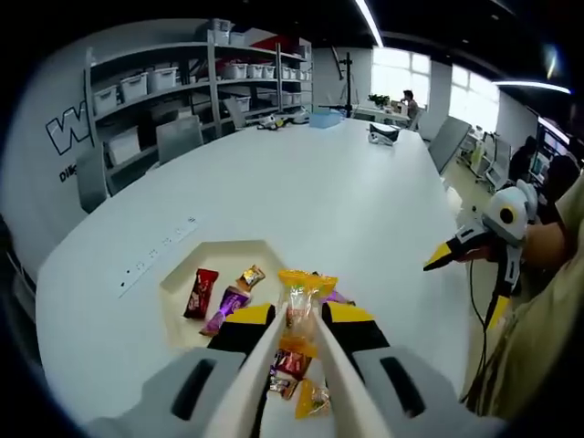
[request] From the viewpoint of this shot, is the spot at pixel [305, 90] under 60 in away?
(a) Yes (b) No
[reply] (b) No
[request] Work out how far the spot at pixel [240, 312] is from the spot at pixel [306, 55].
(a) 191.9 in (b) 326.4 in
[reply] (a) 191.9 in
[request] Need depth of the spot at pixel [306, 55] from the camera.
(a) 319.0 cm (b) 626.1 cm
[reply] (a) 319.0 cm
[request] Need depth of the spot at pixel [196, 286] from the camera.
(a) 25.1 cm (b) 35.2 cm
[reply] (a) 25.1 cm
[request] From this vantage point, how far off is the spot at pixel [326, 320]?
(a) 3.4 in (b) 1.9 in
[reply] (a) 3.4 in
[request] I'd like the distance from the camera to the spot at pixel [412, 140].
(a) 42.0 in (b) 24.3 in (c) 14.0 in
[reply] (a) 42.0 in
